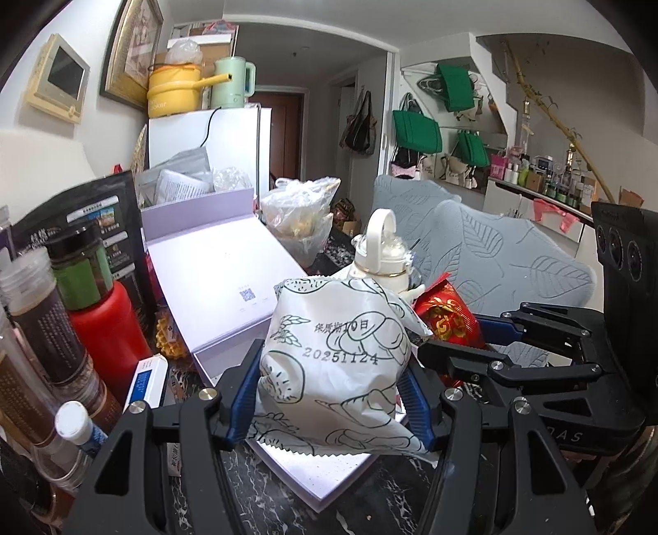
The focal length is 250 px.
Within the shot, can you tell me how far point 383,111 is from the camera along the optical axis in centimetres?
168.2

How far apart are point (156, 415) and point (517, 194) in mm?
1848

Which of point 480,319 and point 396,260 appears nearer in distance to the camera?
point 480,319

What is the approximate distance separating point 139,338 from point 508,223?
73.4 centimetres

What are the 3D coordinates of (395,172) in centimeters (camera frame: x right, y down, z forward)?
(53.8, -84.4, 183.3)

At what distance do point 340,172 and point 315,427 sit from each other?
3.004 metres

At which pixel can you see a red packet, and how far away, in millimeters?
[446, 316], 132 millimeters

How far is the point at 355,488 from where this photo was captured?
0.190 meters

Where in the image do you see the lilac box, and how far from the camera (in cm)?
[311,473], 20.1 cm

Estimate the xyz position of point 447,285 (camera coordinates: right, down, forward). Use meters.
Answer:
(0.078, 0.005, 0.152)

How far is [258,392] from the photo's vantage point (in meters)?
0.091

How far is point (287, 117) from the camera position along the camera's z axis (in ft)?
10.744

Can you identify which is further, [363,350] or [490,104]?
[490,104]

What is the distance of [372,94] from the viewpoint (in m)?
1.800

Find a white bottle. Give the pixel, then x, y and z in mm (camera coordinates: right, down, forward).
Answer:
[380,254], at (68, -31, 324)

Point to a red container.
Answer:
[109, 329]

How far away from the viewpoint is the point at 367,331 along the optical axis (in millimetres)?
90

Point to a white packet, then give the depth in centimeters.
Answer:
(334, 362), 8.5 centimeters

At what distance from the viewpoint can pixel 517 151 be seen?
1324mm

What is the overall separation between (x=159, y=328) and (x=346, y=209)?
2413mm

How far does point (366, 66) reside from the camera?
5.706ft

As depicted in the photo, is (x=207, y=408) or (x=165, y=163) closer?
(x=207, y=408)
